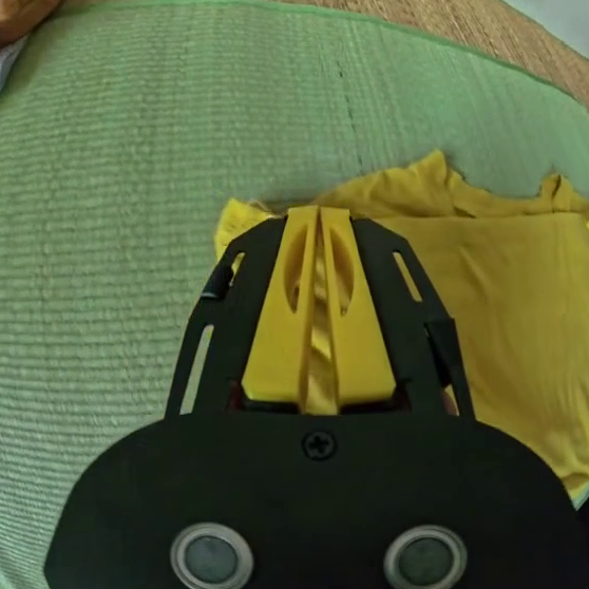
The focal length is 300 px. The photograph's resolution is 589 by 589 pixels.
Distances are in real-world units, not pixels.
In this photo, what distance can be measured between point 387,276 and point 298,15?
0.901ft

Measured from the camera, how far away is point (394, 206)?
0.650ft

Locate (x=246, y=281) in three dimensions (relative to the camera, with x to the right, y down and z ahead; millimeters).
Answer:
(-15, -4, 91)

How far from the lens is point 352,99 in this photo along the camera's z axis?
0.203 m

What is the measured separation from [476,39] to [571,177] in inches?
9.90

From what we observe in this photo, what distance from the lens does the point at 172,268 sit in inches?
6.71

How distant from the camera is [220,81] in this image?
0.586ft

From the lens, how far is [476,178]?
0.232 metres

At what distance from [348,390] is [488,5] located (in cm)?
66.7

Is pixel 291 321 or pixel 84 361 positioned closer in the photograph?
pixel 291 321

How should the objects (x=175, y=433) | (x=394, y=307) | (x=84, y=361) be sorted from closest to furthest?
(x=175, y=433)
(x=394, y=307)
(x=84, y=361)

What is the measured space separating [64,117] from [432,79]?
34.0 centimetres

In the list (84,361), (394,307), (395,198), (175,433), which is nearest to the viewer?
(175,433)

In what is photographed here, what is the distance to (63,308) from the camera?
0.504ft

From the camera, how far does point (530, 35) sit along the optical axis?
32.0 cm

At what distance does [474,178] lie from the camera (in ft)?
0.758

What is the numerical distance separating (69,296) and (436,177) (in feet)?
0.905

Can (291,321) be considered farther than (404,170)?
No

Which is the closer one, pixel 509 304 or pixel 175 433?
pixel 175 433

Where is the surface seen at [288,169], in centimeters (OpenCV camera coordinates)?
(-0.5, -8.4, 18.9)

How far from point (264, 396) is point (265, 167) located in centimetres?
15.9

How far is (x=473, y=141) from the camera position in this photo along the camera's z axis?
0.771 feet

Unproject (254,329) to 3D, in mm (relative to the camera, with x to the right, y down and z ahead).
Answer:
(-11, 10, 80)
